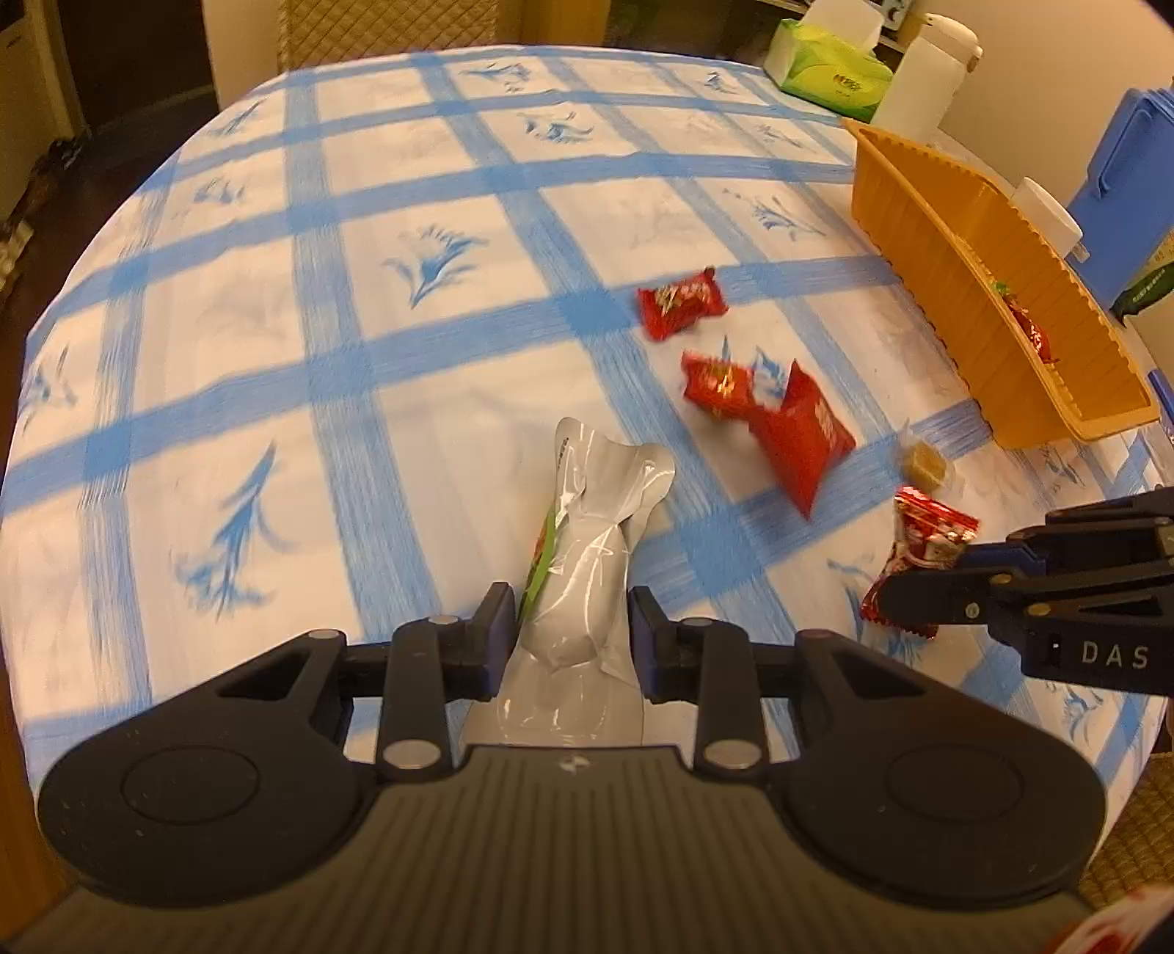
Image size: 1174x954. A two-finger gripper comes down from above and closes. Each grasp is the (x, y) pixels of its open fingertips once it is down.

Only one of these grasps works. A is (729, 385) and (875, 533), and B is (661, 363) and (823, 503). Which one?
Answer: B

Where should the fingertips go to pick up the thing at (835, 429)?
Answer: [[657, 385], [839, 491]]

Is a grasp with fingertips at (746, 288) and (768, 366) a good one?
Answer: No

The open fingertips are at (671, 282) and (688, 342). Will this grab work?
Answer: Yes

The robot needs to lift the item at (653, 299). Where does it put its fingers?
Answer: [[631, 261], [747, 364]]

